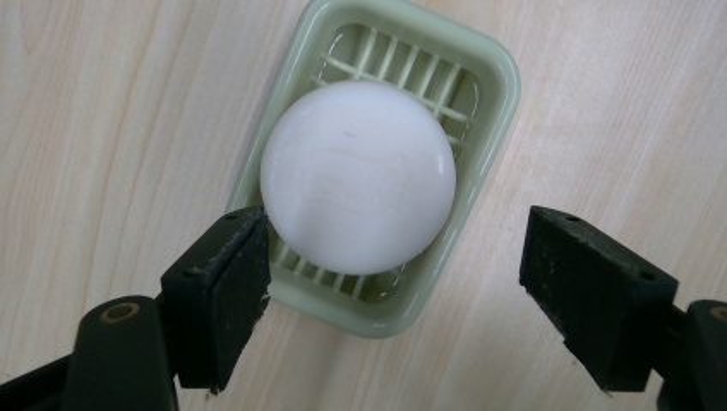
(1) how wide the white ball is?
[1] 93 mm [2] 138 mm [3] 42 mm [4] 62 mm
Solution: 4
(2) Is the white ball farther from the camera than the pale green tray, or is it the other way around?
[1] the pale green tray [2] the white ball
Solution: 1
